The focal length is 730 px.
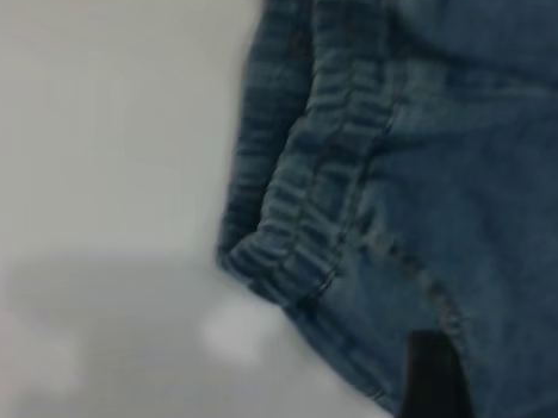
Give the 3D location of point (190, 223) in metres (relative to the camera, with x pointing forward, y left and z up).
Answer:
(0.361, 0.043, -0.007)

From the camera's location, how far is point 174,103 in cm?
36.5

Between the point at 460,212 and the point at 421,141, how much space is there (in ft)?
0.14

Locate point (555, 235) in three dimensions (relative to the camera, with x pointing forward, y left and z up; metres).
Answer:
(0.377, -0.145, -0.014)

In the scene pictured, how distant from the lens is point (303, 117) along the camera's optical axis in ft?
1.14

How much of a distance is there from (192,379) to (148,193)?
92 mm

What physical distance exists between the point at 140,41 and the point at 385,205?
0.14 m

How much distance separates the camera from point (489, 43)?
378mm

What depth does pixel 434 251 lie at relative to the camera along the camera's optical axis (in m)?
0.36

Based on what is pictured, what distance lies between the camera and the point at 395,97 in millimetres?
356

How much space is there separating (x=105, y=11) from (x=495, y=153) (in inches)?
8.12

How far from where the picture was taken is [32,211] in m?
0.35

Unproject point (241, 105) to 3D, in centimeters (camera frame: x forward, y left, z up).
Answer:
(36.6, 1.9, 5.2)

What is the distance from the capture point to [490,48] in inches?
14.85

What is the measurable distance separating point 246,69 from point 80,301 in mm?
137

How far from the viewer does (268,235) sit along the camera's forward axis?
0.33 meters

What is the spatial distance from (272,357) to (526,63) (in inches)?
7.95

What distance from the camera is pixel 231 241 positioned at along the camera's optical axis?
344 mm
